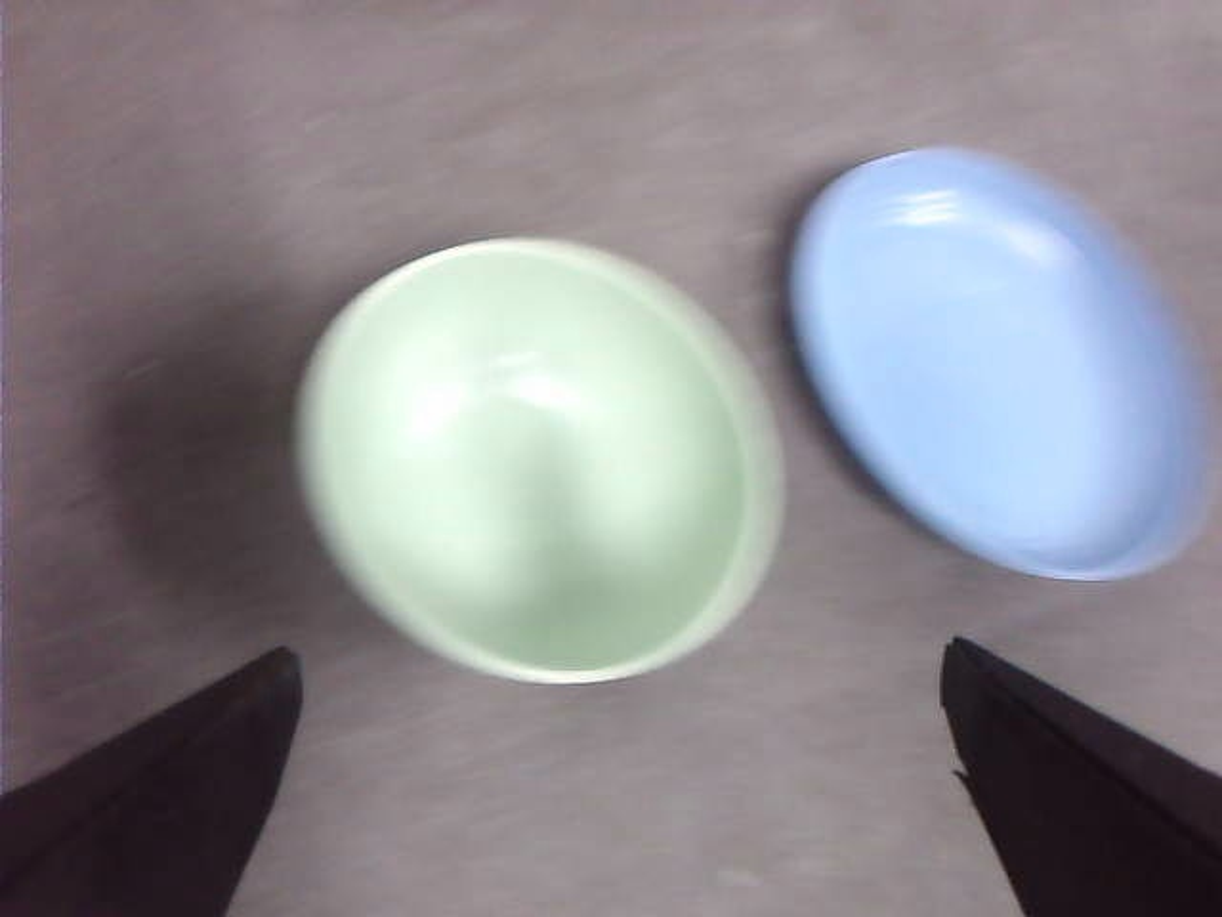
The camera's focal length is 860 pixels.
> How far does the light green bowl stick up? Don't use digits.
Five centimetres
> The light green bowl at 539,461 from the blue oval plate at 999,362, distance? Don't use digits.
Twenty-two centimetres
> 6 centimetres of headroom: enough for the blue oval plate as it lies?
Yes
